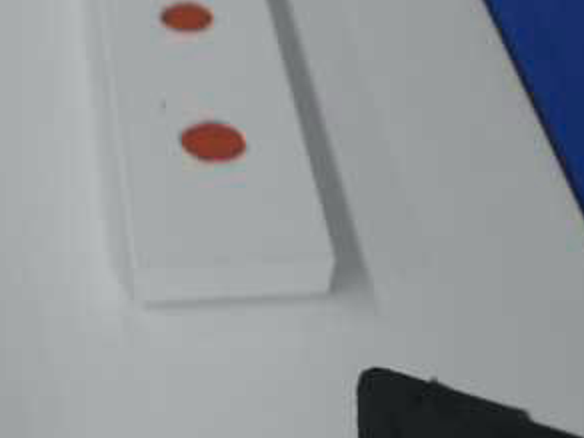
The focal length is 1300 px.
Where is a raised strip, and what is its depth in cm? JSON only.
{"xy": [231, 247], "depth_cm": 36.3}
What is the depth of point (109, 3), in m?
0.430
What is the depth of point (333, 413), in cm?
35.0
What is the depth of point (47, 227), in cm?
38.8
